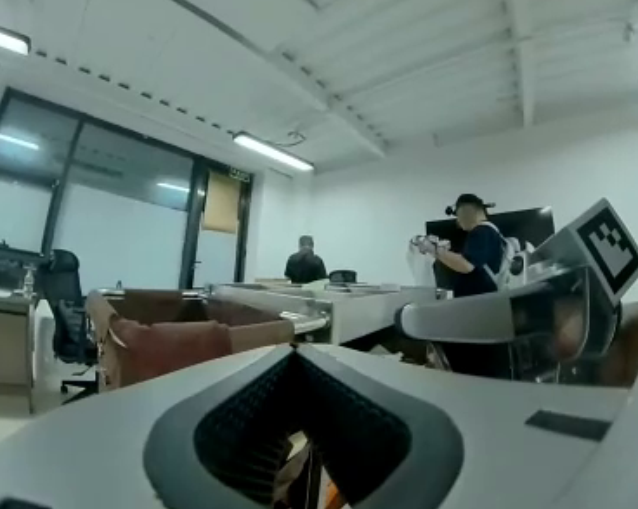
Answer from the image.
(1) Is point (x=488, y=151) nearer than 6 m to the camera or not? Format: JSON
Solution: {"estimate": true}
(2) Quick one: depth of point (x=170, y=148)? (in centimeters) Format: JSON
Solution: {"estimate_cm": 319.6}
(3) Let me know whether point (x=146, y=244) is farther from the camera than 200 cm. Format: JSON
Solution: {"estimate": true}
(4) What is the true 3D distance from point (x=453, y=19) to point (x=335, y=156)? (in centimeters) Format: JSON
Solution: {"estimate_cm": 290.3}
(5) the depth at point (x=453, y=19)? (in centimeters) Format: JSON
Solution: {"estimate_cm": 144.5}
